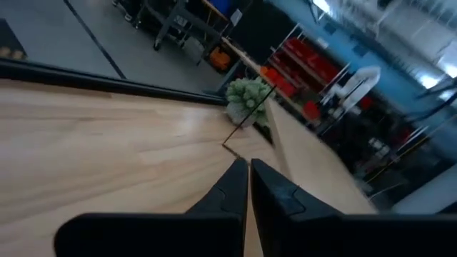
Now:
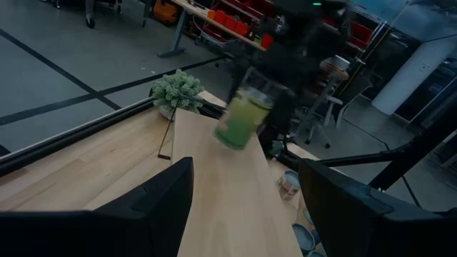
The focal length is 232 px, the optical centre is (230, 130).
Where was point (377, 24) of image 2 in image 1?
[415, 128]
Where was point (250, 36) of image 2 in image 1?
[294, 99]
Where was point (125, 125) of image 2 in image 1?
[196, 107]
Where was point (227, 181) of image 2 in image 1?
[328, 172]
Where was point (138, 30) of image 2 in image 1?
[192, 66]
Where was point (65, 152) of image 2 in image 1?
[145, 100]
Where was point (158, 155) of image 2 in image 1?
[223, 144]
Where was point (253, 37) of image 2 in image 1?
[297, 100]
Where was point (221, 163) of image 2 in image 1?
[316, 156]
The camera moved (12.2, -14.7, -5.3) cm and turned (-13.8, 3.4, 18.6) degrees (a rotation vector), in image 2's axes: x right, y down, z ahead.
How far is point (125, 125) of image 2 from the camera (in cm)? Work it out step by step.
Same point in image 1: (196, 107)
Lens distortion: small
With the camera's turn undone = (196, 107) rotated by (13.8, -3.4, -18.6) degrees = (165, 64)
Shift in y = 64 - 125 = -61 px
Pixels from centre = 64 - 130 = -66 px
Depth = (focal length · move down - pixels from centre · move ahead) / shift = (232 · (-14.7) - (-66) · (-5.3)) / (-61) = (-3410.4 - 349.8) / (-61) = -3760.2 / (-61) = 61.6 cm
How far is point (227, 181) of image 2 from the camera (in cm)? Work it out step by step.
Same point in image 1: (328, 172)
Lens distortion: small
With the camera's turn undone = (328, 172) rotated by (13.8, -3.4, -18.6) degrees = (312, 86)
Shift in y = 86 - 181 = -95 px
Pixels from centre = 86 - 130 = -44 px
Depth = (focal length · move down - pixels from centre · move ahead) / shift = (232 · (-14.7) - (-44) · (-5.3)) / (-95) = (-3410.4 - 233.2) / (-95) = -3643.6 / (-95) = 38.4 cm
